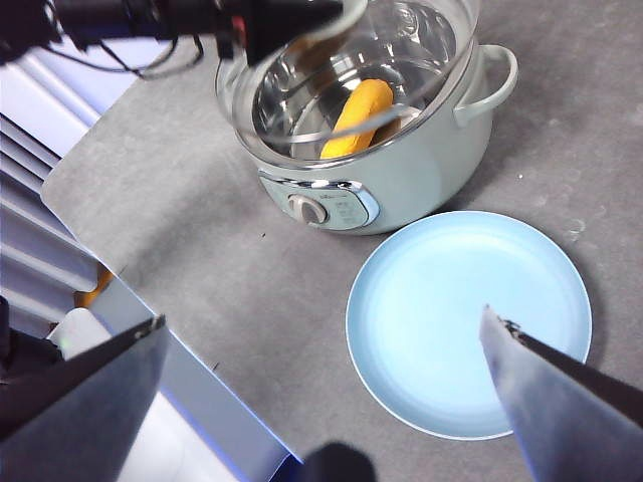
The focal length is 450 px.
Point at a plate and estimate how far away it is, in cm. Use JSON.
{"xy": [463, 312], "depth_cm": 40.3}
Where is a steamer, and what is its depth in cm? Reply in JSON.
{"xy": [422, 171], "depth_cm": 39.3}
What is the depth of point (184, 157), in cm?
67.6
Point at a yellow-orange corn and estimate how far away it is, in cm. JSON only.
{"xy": [356, 115], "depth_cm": 45.4}
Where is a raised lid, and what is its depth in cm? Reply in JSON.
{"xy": [422, 39], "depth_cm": 46.3}
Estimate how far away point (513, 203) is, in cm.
44.1
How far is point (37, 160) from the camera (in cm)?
145.6
